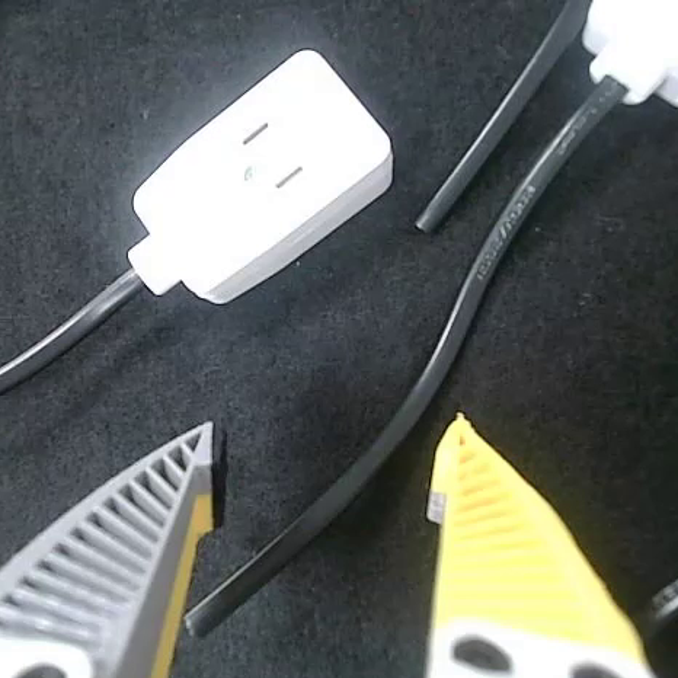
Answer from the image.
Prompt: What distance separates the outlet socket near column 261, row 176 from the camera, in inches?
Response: 5.2 inches.

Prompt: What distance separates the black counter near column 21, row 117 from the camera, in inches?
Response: 6.8 inches.

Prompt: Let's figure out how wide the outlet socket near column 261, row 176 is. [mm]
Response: 32 millimetres.

